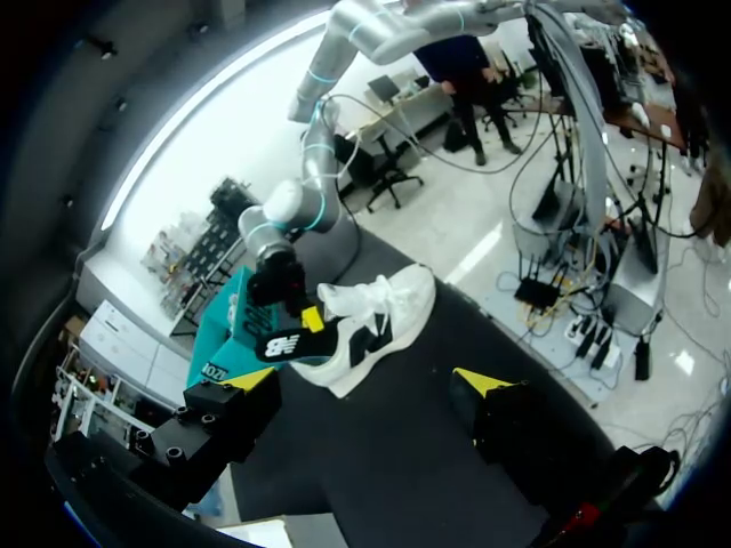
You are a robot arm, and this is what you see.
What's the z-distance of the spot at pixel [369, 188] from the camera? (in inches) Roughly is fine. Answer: 121 inches.
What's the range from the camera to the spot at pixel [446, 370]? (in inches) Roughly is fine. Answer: 13 inches.
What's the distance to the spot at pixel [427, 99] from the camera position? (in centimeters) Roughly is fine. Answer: 301 centimeters.
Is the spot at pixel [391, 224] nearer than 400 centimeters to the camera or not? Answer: Yep.
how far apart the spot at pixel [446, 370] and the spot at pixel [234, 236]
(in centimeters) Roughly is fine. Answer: 294 centimeters.
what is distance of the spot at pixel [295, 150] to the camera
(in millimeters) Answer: 2774 millimeters.
